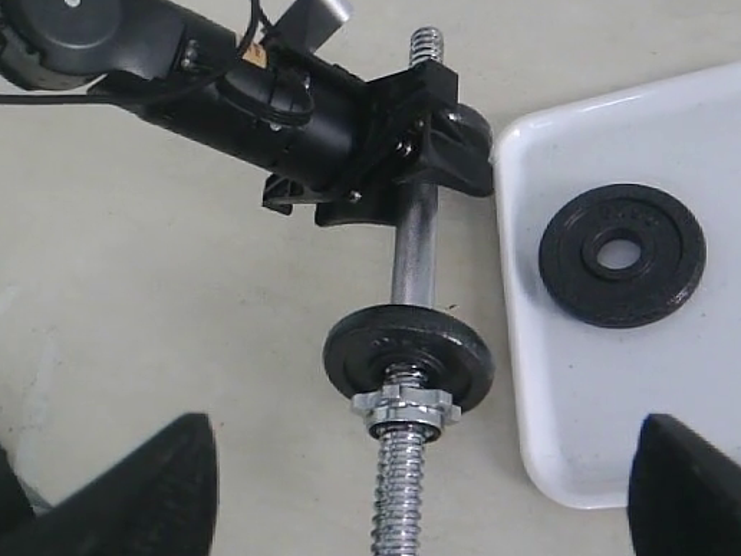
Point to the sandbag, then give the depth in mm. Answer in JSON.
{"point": null, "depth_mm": null}

Is the black plate at (621, 257) more than 40mm wide, edge to edge? Answer in JSON.
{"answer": true}

Tell me how far into the scene the dumbbell bar at (415, 255) sits, measured from the camera. (Unit: mm) Answer in JSON.
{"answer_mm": 340}

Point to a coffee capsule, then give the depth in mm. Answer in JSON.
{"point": null, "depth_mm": null}

